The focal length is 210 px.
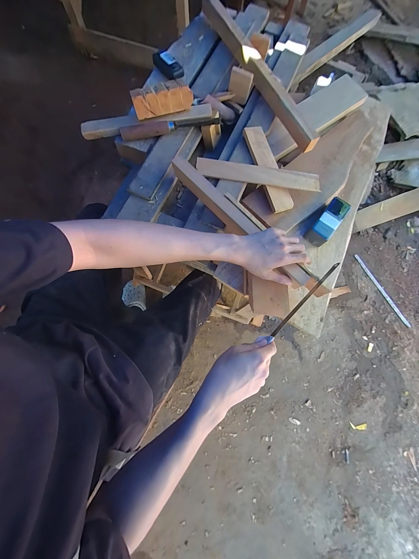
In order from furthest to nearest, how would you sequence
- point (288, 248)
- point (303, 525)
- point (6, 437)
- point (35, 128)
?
point (35, 128)
point (303, 525)
point (288, 248)
point (6, 437)

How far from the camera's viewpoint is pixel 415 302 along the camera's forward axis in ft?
4.01

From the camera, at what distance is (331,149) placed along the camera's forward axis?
2.103ft

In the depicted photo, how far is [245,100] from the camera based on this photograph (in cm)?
63.2

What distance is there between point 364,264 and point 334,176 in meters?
0.89

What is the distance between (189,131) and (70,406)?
669mm

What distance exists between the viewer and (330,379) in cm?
110.8

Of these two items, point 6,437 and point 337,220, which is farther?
point 337,220

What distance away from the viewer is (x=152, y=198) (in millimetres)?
527

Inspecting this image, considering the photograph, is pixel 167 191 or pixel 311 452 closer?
pixel 167 191

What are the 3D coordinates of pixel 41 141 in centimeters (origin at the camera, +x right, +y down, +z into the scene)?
(-111.9, -91.9, 141.0)

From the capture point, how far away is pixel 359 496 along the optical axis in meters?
0.99

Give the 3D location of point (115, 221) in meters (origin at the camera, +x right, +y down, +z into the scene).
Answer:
(-0.149, -0.092, 0.334)

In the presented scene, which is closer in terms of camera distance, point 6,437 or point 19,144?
point 6,437

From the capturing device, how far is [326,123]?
65.4cm

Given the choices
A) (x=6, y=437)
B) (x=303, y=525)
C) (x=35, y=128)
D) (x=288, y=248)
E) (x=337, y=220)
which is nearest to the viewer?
(x=6, y=437)

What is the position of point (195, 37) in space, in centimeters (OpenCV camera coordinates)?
(-4.5, -77.6, 67.8)

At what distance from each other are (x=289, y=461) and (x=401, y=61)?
8.548ft

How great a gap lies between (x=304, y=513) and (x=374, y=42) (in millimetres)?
2951

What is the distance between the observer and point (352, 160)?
0.64 metres

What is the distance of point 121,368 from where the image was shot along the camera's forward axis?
440mm

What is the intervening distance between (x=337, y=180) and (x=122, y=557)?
0.86 meters

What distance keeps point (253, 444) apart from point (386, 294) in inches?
43.58
